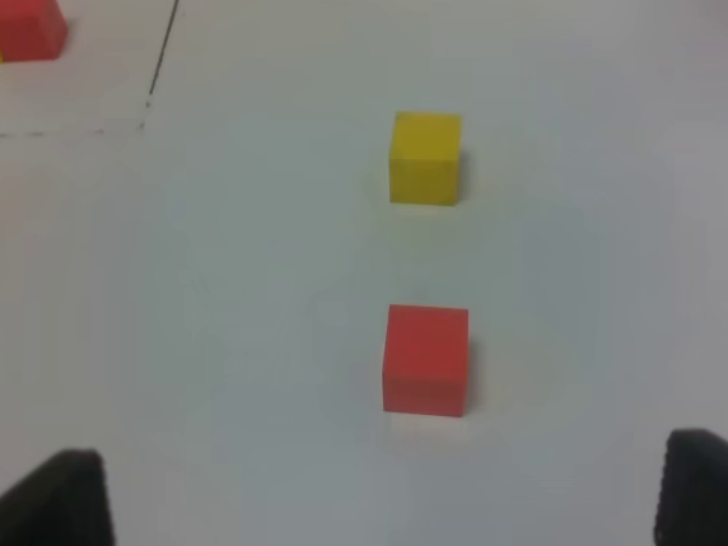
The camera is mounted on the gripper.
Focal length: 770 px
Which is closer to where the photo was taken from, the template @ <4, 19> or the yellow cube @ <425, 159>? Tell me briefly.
The nearer one is the yellow cube.
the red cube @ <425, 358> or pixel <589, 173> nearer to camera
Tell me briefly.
Going with the red cube @ <425, 358>.
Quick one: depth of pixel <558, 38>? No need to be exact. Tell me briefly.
I'd estimate 588 mm.
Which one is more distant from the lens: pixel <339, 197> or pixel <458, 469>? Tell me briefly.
That's pixel <339, 197>.
